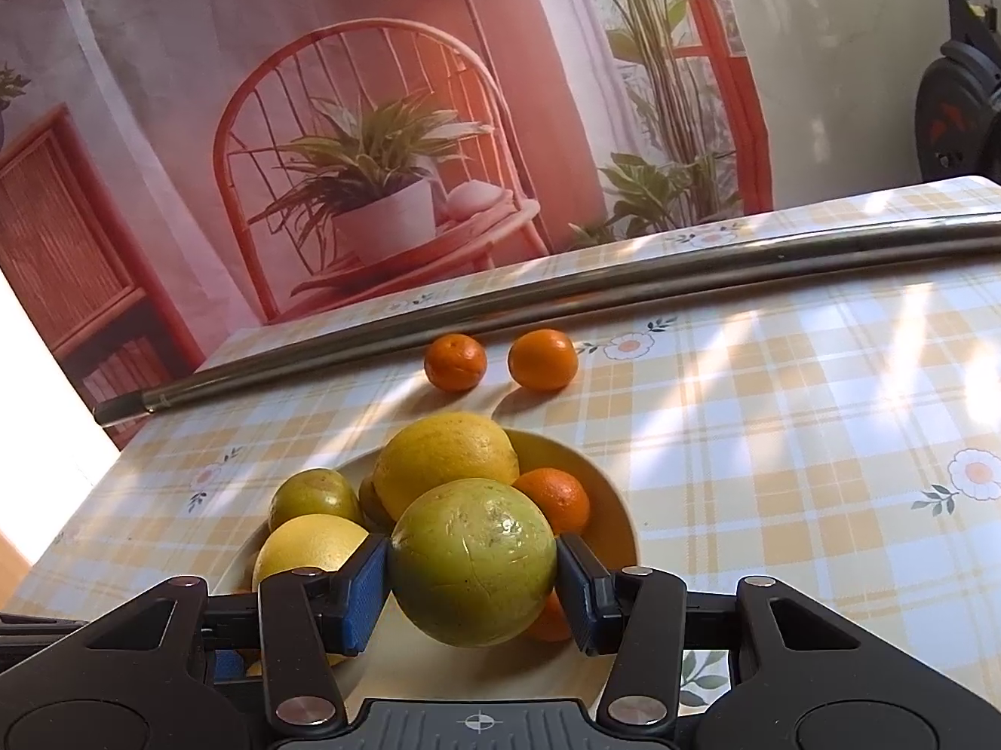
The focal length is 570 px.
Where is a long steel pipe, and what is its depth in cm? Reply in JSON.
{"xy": [257, 371], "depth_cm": 48.4}
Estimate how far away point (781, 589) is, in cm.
8.3
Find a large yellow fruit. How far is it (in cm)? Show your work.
Location: (437, 450)
Endpoints: (372, 480), (508, 438)
Size in pixels = √((508 - 372)² + (480 - 438)²) = 142 px
Real size ≈ 6.3 cm
Depth = focal length × real size / size in pixels = 570 × 6.3 / 142 = 25.3 cm
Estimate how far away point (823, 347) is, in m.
0.263
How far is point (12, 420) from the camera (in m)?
0.951
